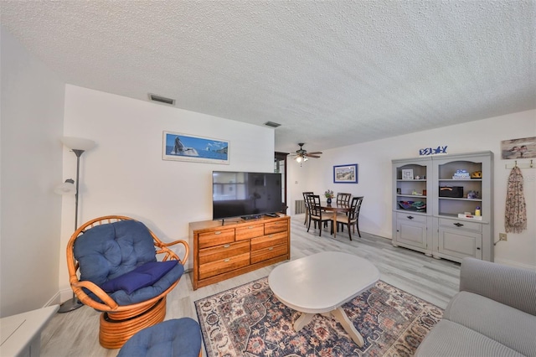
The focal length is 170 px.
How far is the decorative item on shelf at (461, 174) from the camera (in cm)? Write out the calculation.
Opposite edges: (452, 176), (470, 176)
True size ≈ 30.4 cm
Size in the image = 470 - 452 = 18 px
Depth = focal length × true size / size in the image = 170 × 30.4 / 18 = 287.1 cm
